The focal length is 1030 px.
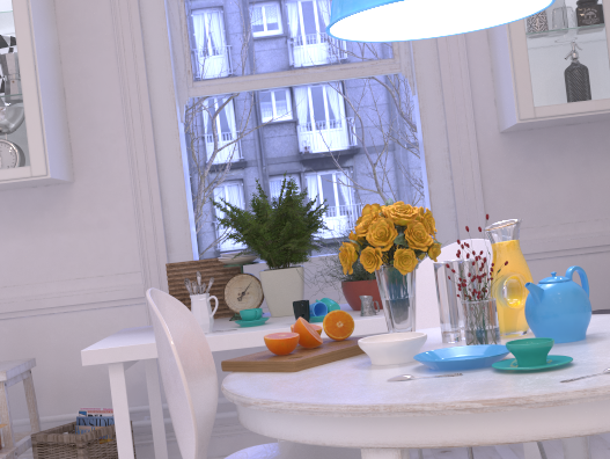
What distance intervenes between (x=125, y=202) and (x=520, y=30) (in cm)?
175

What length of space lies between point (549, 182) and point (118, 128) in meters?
1.82

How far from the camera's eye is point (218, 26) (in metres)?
4.46

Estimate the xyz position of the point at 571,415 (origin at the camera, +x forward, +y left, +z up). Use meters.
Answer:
(1.64, -0.42, -0.30)

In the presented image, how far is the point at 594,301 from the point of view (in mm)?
4297

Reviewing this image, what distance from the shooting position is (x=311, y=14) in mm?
4459

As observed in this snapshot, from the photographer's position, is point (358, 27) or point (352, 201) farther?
point (352, 201)

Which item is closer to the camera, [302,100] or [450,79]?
[450,79]

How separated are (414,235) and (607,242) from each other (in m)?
2.19

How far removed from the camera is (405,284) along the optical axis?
2397 millimetres

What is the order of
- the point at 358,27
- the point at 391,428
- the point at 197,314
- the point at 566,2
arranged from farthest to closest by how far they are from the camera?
1. the point at 566,2
2. the point at 197,314
3. the point at 358,27
4. the point at 391,428

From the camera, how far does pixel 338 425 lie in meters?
1.75

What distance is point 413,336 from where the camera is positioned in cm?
221

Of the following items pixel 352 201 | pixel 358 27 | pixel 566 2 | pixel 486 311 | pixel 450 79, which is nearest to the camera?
pixel 486 311

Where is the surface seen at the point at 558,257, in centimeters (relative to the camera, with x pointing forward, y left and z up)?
(430, -106, -12)

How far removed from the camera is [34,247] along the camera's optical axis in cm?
433

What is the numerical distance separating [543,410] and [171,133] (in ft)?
9.71

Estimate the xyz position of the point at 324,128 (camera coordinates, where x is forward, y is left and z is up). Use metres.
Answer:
(7.65, -0.15, 0.75)

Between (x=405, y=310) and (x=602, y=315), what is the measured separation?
0.54 metres

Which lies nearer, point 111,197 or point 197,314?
point 197,314

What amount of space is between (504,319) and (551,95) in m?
1.78

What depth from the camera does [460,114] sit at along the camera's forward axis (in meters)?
4.30

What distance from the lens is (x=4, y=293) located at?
14.2 feet
